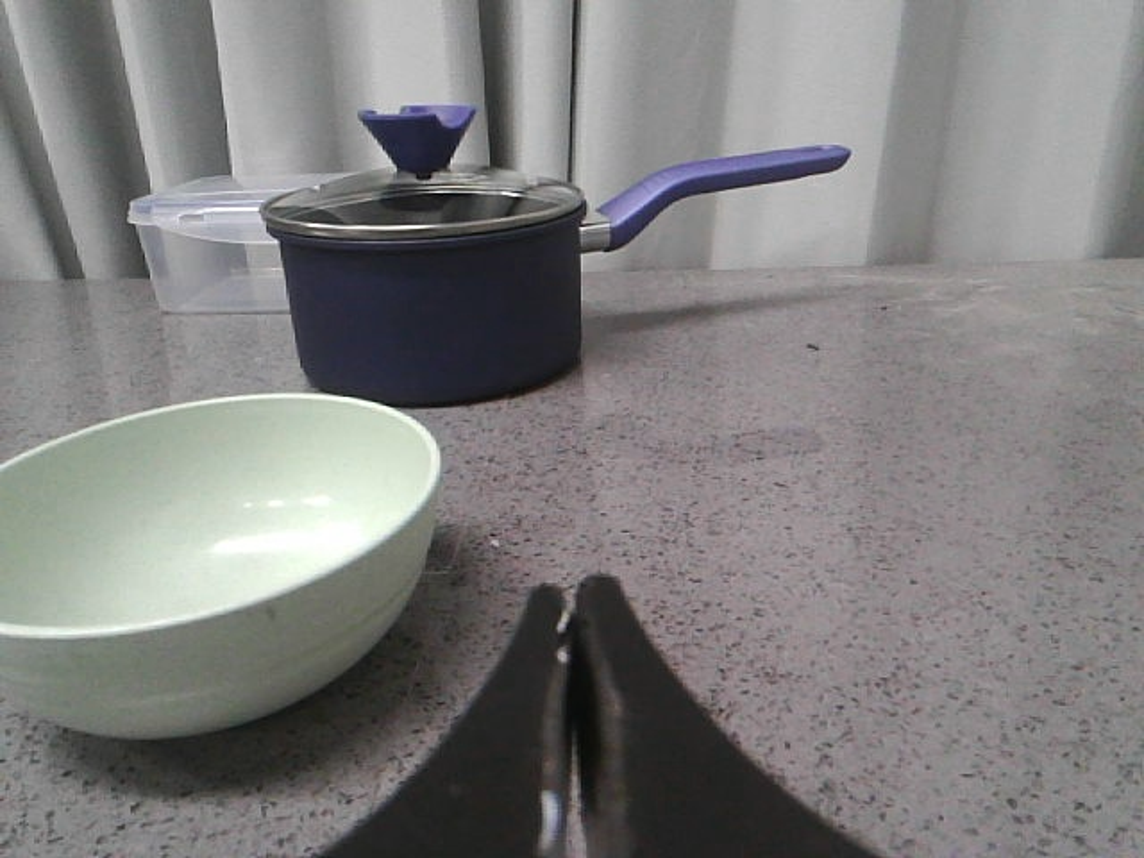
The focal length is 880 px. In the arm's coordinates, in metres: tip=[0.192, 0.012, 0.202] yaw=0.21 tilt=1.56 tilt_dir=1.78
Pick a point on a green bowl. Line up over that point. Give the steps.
Green bowl: at (208, 555)
Going straight down, the gripper lands: below the picture
Gap right in the picture: about -0.132 m
Gap up in the picture: about 0.163 m
Picture right, in the arm's axes = (cos(yaw), sin(yaw)) = (cos(0.21), sin(0.21)) = (0.978, 0.208)
Picture up, in the arm's axes = (-sin(yaw), cos(yaw)) = (-0.208, 0.978)
Move = gap right * picture right + gap up * picture up = -0.132 * (0.978, 0.208) + 0.163 * (-0.208, 0.978) = (-0.163, 0.132) m
Target = tip + move = (0.192, 0.012) + (-0.163, 0.132) = (0.029, 0.144) m
Length of the move = sqrt((-0.163)^2 + 0.132^2) = 0.210 m
Lined up before the move (within 0.02 m)? 0.210 >= 0.02, so no
